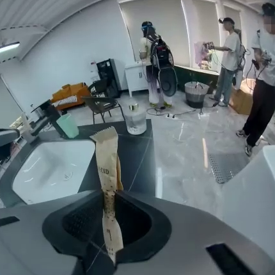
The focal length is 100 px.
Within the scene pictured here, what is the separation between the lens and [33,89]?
7.394 feet

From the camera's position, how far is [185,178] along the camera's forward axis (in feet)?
3.070

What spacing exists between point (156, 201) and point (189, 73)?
8.625ft

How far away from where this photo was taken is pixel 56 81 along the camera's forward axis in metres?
2.346

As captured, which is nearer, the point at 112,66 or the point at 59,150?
the point at 59,150

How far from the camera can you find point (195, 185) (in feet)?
2.879

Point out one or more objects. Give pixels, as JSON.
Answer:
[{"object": "long tan paper toothbrush packet", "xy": [106, 162]}]

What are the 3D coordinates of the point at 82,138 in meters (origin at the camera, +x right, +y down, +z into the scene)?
(-0.217, 0.002, 0.346)

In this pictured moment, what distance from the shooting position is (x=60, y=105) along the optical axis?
243.9 centimetres

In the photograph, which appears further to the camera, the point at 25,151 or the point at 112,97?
the point at 112,97

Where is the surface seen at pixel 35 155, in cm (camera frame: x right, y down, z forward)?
(-53.5, 9.5, 32.9)

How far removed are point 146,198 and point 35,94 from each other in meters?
4.985

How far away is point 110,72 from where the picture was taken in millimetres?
2127

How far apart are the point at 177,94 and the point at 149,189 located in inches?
99.86

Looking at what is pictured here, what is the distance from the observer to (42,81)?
7.207ft

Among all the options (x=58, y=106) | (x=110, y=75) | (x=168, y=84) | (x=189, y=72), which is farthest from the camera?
(x=58, y=106)

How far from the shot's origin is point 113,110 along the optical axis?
6.879 ft

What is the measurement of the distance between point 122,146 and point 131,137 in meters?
0.044
